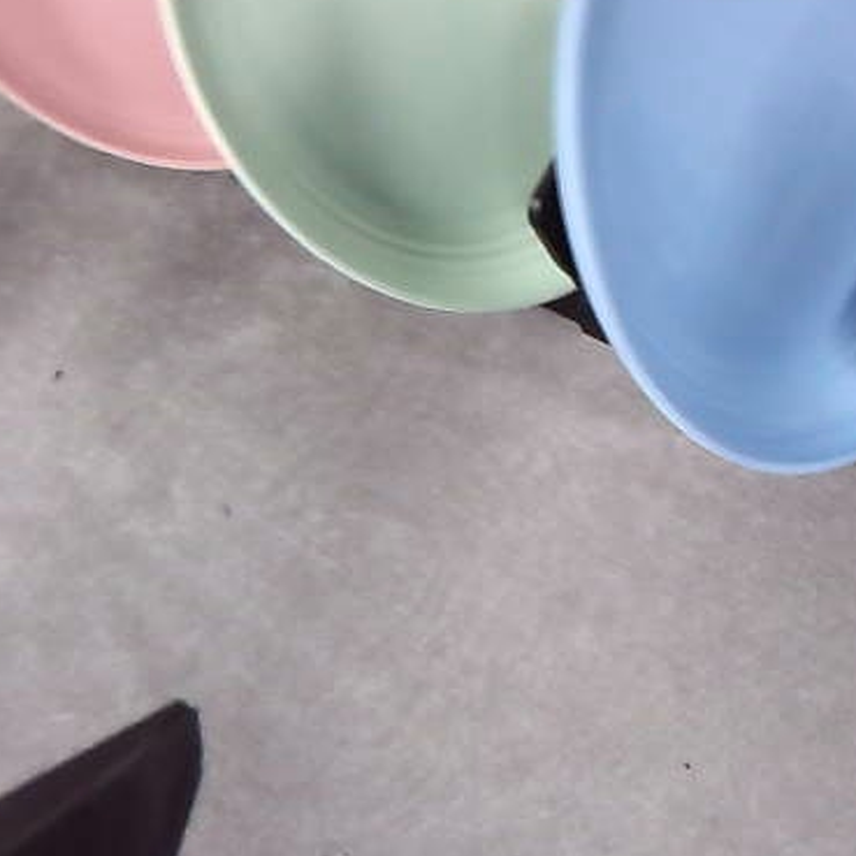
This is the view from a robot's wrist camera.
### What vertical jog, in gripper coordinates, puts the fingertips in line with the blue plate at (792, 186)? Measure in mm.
up: 41

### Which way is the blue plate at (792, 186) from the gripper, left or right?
right

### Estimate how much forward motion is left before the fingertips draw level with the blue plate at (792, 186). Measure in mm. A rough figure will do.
218

